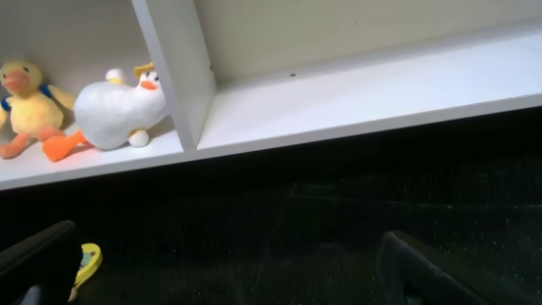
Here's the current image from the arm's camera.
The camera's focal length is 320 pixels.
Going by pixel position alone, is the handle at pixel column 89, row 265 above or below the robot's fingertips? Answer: In the photo, the handle at pixel column 89, row 265 is below the robot's fingertips.
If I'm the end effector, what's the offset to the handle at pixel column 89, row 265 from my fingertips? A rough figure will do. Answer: 15 centimetres left, 20 centimetres down and 14 centimetres forward, gripper frame.
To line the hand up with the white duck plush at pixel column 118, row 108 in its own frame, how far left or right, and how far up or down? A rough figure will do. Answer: To line the gripper up with the white duck plush at pixel column 118, row 108 in its own frame, it should move 13 centimetres left and 7 centimetres down.
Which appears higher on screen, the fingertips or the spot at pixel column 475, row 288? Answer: The fingertips are higher in the image.
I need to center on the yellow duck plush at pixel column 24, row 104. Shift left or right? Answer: The answer is left.
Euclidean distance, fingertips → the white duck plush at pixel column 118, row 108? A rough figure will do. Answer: I estimate 28 centimetres.
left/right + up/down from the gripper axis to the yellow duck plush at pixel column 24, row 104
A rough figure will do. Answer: The sideways and vertical offset from the gripper's axis to the yellow duck plush at pixel column 24, row 104 is 29 centimetres left and 10 centimetres down.
